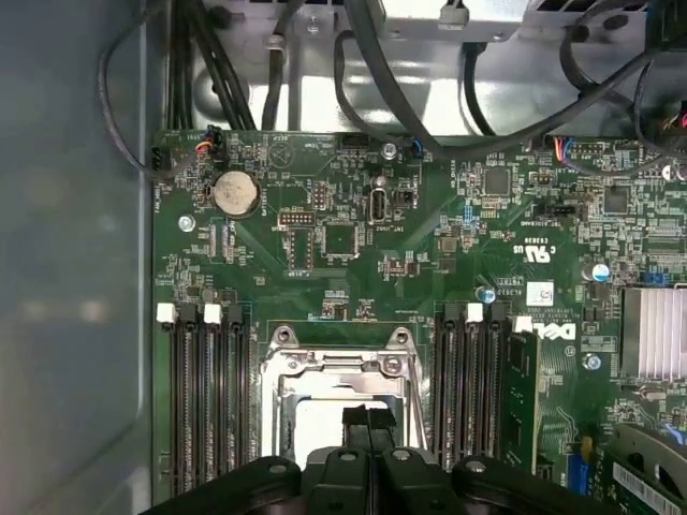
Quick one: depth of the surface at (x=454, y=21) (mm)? 121 millimeters.
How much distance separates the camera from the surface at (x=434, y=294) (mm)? 205 millimeters.
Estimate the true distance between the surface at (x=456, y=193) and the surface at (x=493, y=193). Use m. 0.018 meters.
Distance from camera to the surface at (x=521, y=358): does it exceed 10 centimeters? Yes.
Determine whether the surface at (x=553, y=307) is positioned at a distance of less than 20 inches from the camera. Yes.
